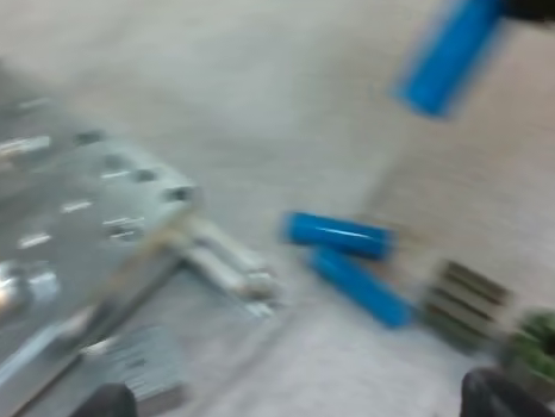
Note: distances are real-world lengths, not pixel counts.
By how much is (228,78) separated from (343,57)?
9.0 cm

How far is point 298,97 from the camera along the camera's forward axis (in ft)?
1.747

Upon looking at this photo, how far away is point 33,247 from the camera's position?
38.8 cm

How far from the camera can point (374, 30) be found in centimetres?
57.5

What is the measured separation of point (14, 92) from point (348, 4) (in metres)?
0.277

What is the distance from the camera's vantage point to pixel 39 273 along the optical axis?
1.245 ft

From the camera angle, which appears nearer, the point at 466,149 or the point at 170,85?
the point at 466,149

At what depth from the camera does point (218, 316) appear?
429 millimetres

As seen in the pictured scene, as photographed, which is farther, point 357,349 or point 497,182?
point 497,182

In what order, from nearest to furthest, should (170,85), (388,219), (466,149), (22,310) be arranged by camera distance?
(22,310), (388,219), (466,149), (170,85)

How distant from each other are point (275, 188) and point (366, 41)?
0.160m

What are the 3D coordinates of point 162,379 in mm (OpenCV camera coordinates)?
(-59, 88, 375)

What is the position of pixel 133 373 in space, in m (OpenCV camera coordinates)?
(-0.074, 0.086, 0.377)

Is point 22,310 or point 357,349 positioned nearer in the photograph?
point 22,310

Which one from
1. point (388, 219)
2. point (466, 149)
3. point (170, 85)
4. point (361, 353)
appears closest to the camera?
point (361, 353)

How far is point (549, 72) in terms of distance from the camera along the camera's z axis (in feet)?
1.793

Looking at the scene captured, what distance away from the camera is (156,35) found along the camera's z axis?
571 mm

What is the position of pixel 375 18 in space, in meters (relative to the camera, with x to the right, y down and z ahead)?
(0.079, -0.152, 0.583)

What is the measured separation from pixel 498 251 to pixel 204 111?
0.225 metres

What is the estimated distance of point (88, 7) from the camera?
0.590 m

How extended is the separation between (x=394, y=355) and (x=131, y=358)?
147 millimetres

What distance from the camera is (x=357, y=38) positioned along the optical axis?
569mm
